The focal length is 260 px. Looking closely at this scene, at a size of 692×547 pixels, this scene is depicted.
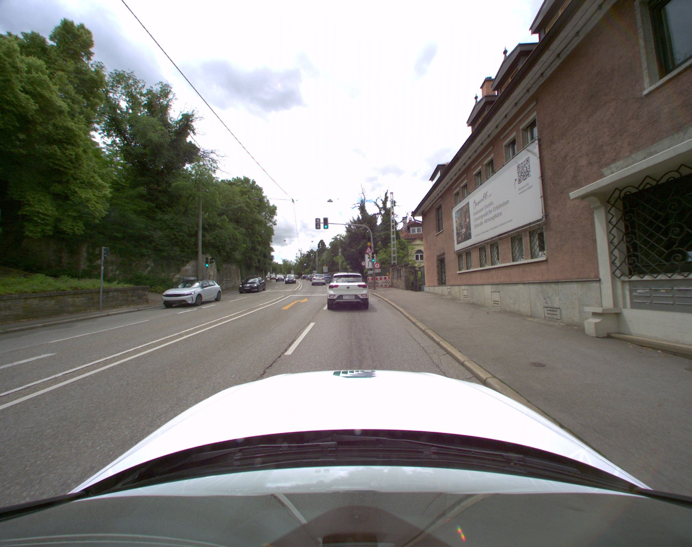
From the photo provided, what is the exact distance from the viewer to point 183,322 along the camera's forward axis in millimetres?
9254

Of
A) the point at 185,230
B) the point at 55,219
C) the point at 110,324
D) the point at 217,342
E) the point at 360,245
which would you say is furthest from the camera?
the point at 360,245

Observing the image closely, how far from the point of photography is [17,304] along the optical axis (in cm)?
405

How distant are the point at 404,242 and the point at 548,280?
30.4 metres

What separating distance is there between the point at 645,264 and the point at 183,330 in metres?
11.2

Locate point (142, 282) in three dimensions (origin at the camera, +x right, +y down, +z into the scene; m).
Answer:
(-15.53, 0.77, 19.27)

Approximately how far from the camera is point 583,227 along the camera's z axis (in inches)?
216

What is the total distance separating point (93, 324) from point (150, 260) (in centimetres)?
1287

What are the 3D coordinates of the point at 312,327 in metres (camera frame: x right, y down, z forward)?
(-1.13, 1.63, 7.68)

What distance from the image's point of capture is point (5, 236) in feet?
32.7

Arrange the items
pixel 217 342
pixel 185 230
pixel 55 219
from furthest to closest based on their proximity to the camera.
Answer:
pixel 185 230, pixel 55 219, pixel 217 342

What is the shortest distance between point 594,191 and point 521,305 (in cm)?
373

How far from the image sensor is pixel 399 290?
63.2 feet

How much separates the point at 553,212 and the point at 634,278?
2.35 metres

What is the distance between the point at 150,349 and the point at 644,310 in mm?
9582

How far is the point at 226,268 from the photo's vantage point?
28305 mm

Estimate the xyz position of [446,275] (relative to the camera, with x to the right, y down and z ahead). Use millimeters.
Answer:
(5135, 191, 13867)

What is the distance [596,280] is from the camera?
5235mm

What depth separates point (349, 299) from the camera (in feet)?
33.7

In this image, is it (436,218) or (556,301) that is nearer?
(556,301)

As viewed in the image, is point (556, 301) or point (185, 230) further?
point (185, 230)

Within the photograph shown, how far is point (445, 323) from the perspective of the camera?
7.25 m

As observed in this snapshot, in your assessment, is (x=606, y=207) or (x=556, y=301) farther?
(x=556, y=301)
